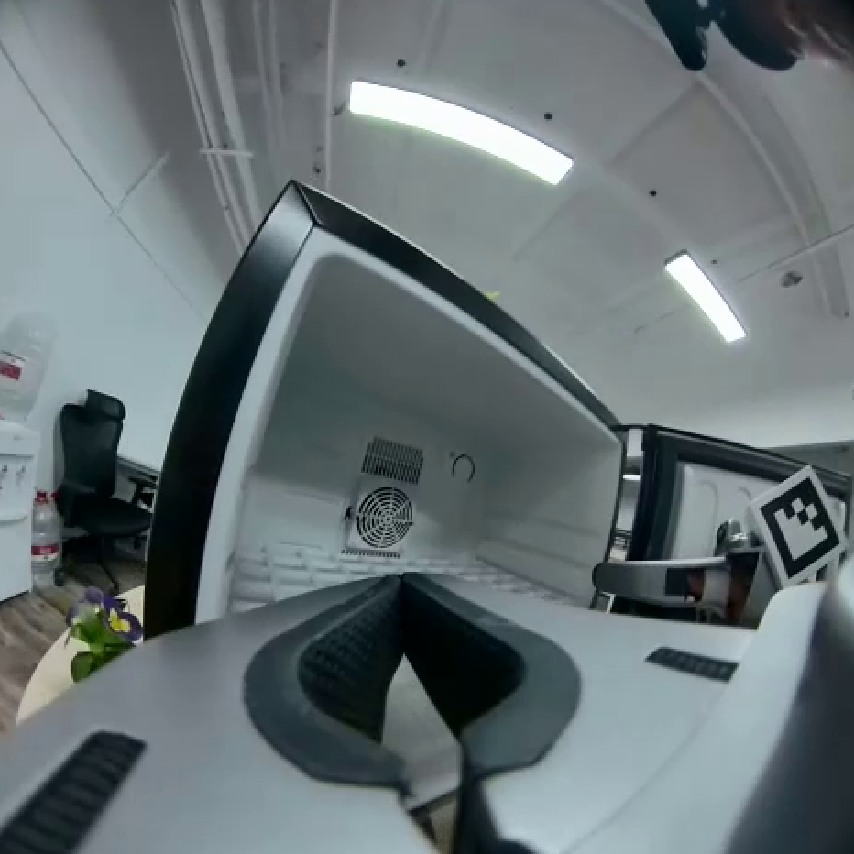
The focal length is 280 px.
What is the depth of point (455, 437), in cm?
41.3
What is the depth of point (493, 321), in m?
0.162
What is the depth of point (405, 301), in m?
0.141
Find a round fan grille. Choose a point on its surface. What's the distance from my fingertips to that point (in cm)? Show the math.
Where the fingertips would meet: at (417, 569), depth: about 11.0 cm
Round fan grille: at (387, 510), depth: about 35.7 cm
Forward = object depth - fingertip depth = 35.7 - 11.0 = 24.7 cm
Right of the fingertips: about -2.3 cm
Down from the fingertips: about 3.7 cm
Distance = sqrt(forward^2 + right^2 + down^2) = sqrt(24.7^2 + (-2.3)^2 + 3.7^2) = 25.1 cm
